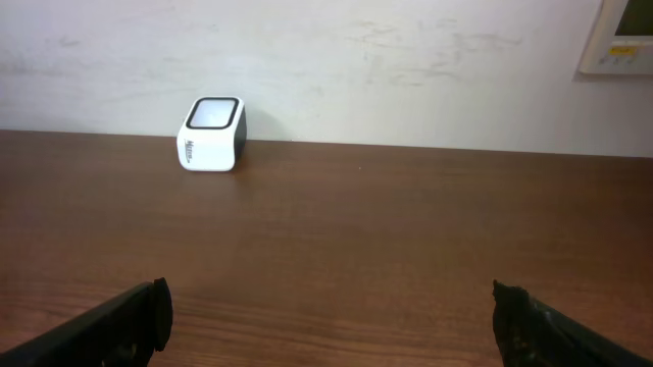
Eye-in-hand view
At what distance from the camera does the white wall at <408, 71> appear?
558 mm

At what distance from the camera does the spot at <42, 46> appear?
608 mm

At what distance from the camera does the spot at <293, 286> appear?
322 mm

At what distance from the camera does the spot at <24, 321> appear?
288 mm

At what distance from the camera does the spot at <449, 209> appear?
441 mm

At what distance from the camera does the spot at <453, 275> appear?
335 mm

